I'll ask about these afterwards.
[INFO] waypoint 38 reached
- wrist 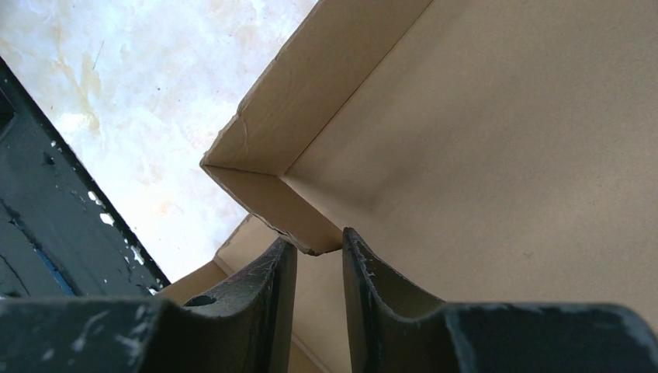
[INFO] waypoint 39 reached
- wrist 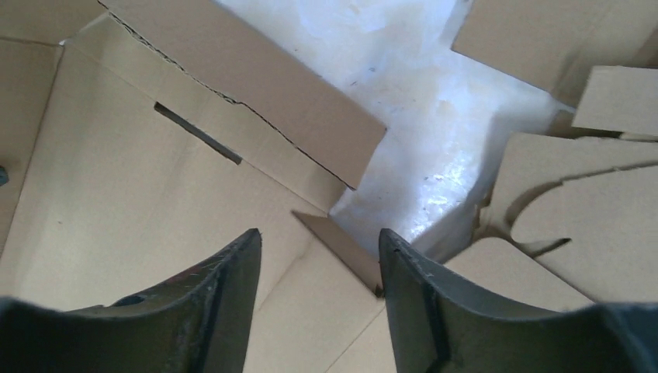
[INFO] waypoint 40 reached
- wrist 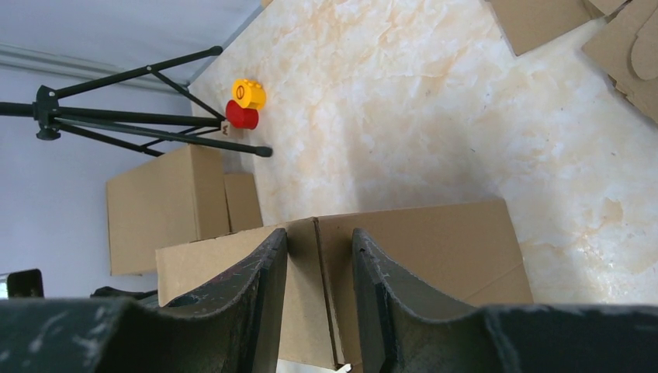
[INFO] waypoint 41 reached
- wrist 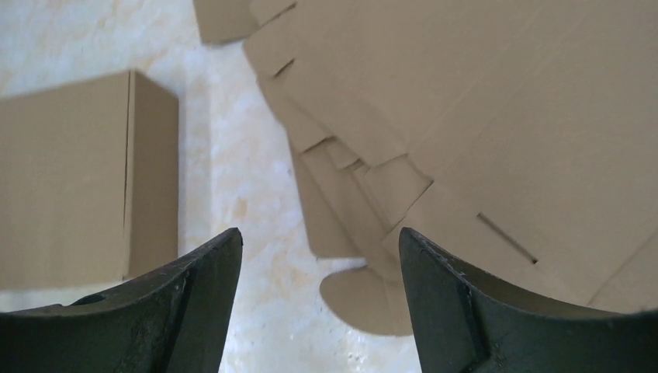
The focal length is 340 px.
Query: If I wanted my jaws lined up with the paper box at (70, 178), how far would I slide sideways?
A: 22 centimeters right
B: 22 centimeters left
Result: B
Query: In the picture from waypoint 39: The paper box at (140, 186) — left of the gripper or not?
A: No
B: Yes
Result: B
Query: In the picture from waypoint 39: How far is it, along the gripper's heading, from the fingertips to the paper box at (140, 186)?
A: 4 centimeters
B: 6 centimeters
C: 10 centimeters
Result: B
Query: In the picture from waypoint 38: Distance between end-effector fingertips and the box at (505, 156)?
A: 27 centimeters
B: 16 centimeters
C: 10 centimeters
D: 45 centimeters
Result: C
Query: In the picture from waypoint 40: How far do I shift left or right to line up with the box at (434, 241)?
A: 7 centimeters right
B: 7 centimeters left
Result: A
